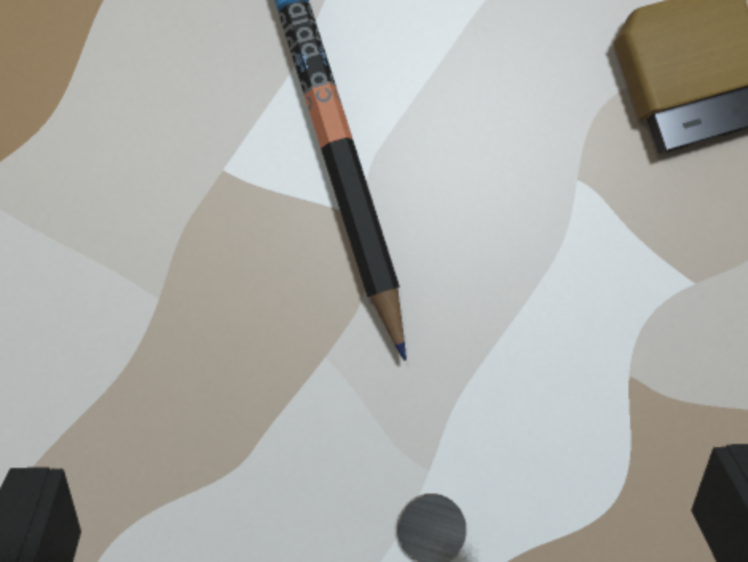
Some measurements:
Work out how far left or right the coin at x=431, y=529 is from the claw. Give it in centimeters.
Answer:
For the coin at x=431, y=529: 1.9cm to the right.
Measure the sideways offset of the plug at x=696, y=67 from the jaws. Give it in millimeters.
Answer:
About 94mm to the right, I think.
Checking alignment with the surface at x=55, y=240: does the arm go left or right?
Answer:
The surface at x=55, y=240? left.
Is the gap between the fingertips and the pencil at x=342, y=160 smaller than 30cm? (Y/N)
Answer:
Y.
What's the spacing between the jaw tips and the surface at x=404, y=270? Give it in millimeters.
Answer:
I'd put it at 107mm.
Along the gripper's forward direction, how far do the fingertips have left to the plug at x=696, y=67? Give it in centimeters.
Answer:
Estimated 13.0cm.
